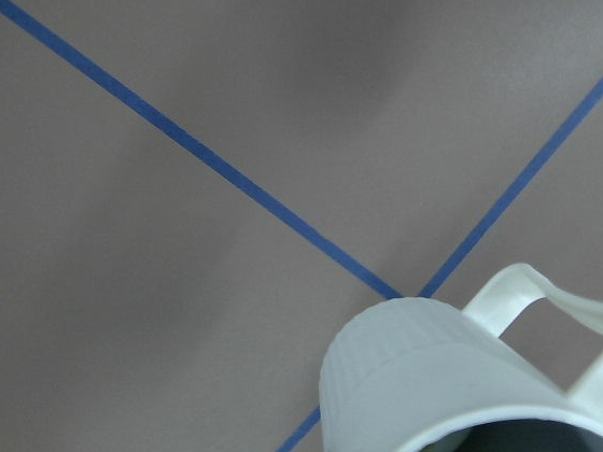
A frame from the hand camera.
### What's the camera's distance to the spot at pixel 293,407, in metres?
It's roughly 0.409 m from the lens.

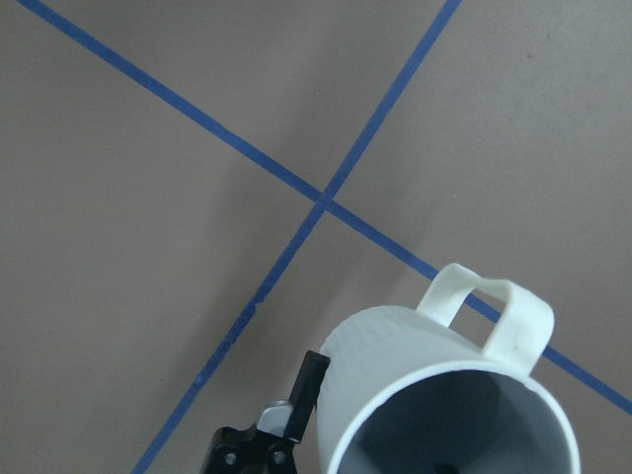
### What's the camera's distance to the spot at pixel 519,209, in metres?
It's roughly 0.377 m from the lens.

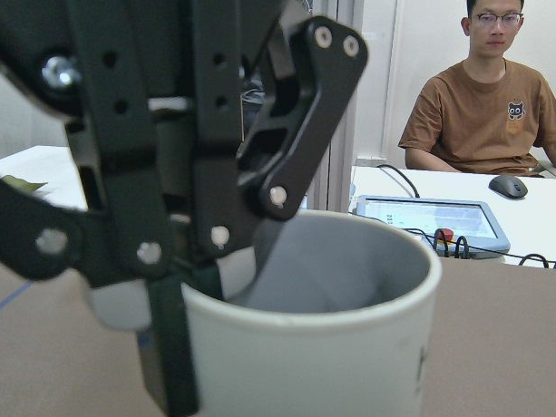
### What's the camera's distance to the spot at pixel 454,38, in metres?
It's roughly 2.213 m from the lens.

